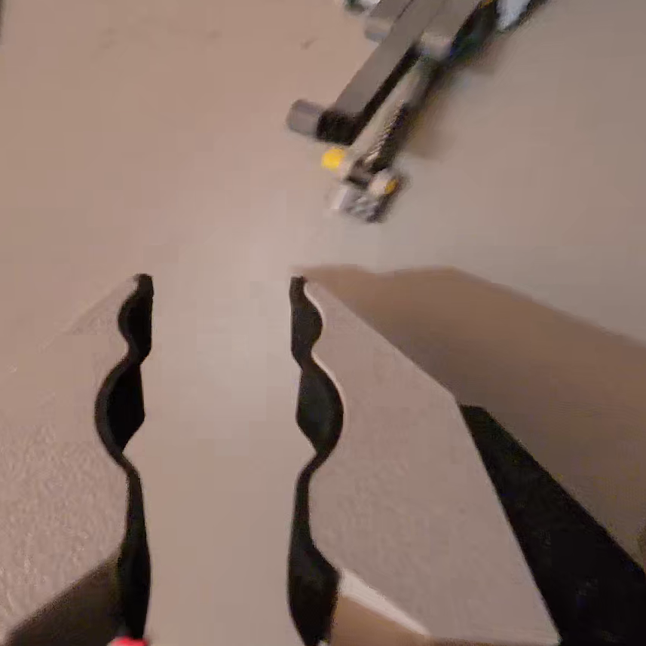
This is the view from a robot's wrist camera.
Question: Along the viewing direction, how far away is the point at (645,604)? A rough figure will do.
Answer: 0.07 meters.

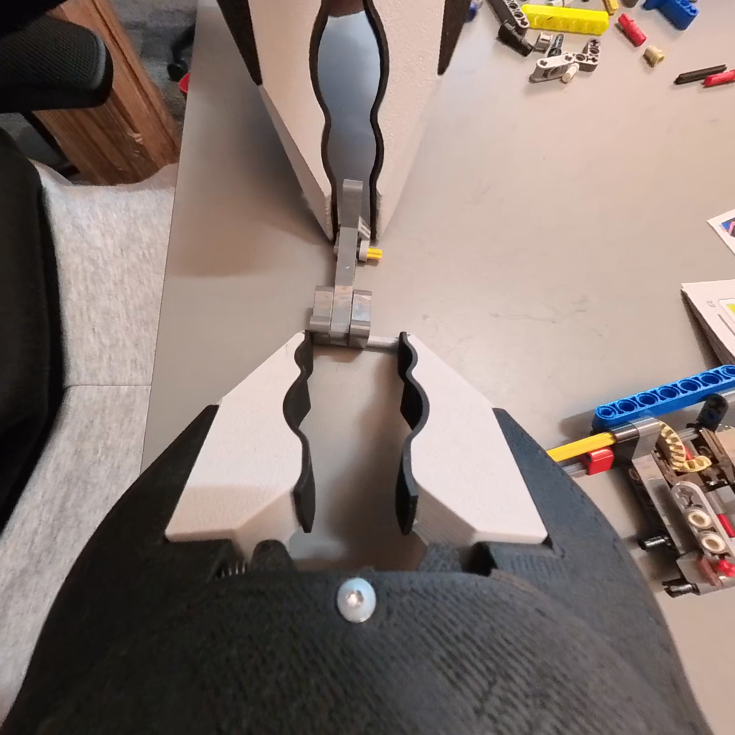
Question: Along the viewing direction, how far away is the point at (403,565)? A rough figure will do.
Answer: 0.13 meters.

